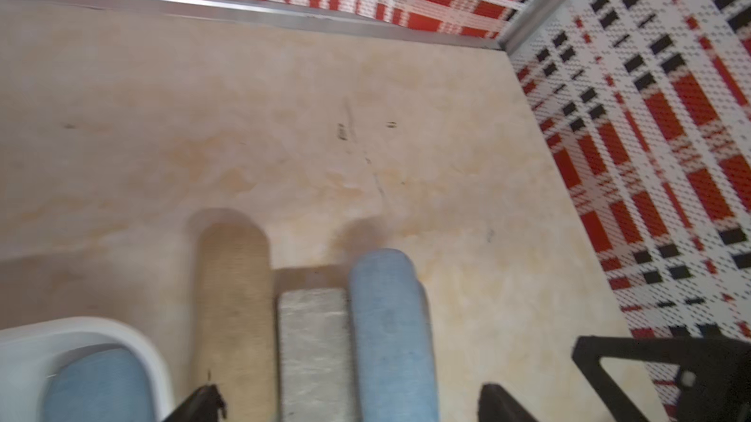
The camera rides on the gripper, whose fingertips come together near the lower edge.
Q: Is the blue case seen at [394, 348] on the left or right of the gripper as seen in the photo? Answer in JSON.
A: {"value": "right"}
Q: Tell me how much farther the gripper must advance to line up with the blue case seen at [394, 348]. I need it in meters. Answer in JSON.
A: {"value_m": 0.122}
